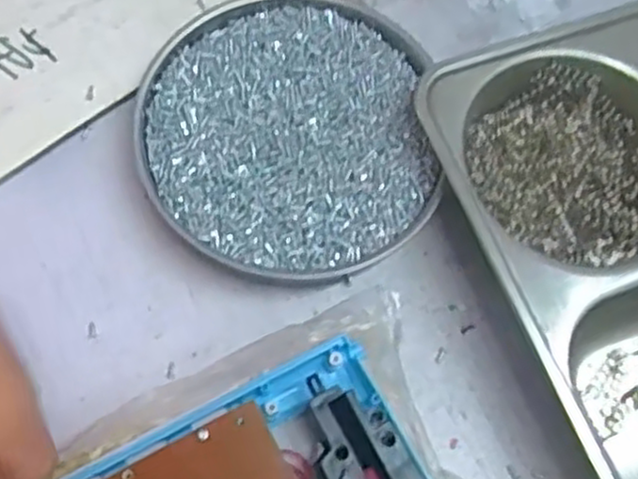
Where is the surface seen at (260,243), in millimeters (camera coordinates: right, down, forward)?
(-25, 2, 316)

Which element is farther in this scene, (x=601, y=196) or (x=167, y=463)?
(x=601, y=196)

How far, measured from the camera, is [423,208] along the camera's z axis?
0.32 m

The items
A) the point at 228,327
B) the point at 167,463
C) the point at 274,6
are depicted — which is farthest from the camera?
the point at 274,6

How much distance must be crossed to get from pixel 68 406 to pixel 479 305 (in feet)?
0.58

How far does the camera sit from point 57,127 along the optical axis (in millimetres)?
335

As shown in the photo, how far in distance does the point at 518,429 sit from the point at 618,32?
0.596 feet

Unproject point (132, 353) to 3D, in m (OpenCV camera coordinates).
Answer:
(-0.077, 0.047, 0.312)

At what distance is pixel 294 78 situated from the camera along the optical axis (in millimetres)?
344

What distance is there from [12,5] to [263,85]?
0.420 ft

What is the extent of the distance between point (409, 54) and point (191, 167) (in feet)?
0.38

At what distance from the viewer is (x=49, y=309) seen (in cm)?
31.6

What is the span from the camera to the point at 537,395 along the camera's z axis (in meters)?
0.32

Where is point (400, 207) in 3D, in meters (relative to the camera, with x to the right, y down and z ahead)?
(0.035, -0.014, 0.320)

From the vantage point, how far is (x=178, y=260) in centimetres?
32.5

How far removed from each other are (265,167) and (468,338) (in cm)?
11.5

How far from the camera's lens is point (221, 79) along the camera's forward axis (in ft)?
1.11

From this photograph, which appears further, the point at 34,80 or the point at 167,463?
the point at 34,80

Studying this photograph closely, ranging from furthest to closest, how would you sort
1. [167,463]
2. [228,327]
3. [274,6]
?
1. [274,6]
2. [228,327]
3. [167,463]

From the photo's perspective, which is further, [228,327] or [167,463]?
[228,327]

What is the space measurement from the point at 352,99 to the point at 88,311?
0.15 meters

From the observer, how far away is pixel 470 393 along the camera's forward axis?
1.035ft

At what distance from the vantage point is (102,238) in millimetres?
328
